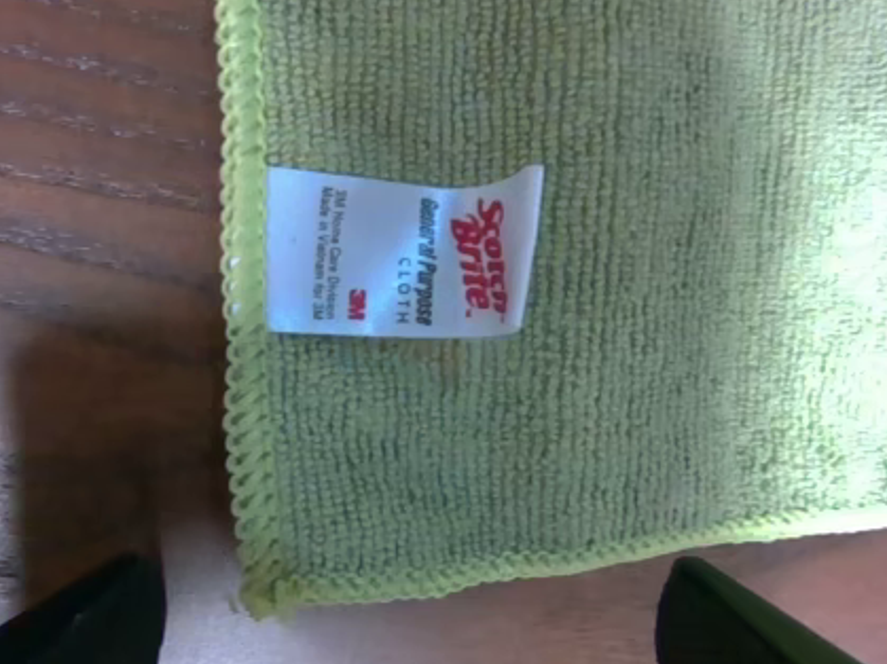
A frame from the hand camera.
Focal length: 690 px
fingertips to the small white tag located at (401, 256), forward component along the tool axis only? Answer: 0.016 m.
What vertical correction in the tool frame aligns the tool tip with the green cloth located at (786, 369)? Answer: Up 0.022 m.
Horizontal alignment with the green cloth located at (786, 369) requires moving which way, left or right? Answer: Right.
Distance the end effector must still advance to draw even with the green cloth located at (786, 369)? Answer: 0.026 m.
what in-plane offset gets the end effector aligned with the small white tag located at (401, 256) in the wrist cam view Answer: Right 0.000 m, up 0.043 m.
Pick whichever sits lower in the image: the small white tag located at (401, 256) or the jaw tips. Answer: The jaw tips.
